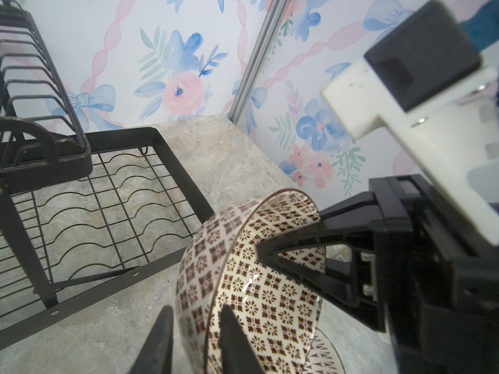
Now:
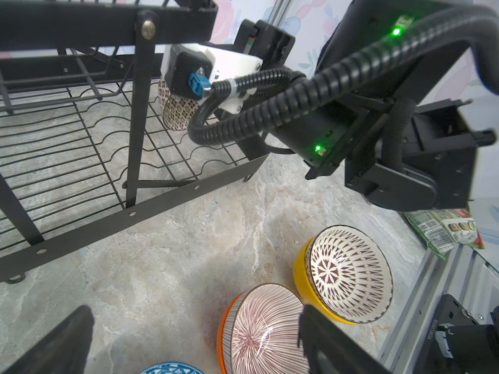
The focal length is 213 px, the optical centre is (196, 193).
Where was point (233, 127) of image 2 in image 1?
moved
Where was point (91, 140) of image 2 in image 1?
[39, 220]
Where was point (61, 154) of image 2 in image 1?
hidden
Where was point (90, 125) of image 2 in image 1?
[41, 203]
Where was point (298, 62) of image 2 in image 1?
[267, 127]
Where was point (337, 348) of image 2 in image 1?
on the gripper
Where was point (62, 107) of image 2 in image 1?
hidden
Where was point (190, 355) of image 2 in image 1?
out of view
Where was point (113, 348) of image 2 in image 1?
out of view
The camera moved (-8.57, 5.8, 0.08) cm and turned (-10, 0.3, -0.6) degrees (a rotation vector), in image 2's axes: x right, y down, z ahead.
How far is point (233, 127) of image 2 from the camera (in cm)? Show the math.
Same point in image 1: it moved, so can't triangulate
Depth by eye ≈ 10.4 cm
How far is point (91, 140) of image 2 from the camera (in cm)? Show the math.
Same point in image 1: (39, 220)
Lens distortion: small
Corrected for the turn = (39, 220) rotated by (10, -0.3, 0.6) degrees = (38, 181)
Parallax in x = 38 − 91 = -53 px
Pixels from centre = 38 − 196 = -158 px
Depth = (focal length × move right − pixels from centre × move ahead) / parallax = (213 × (-8.57) − (-158) × 0.08) / (-53) = (-1825.41 − (-12.64)) / (-53) = -1812.77 / (-53) = 34.2 cm
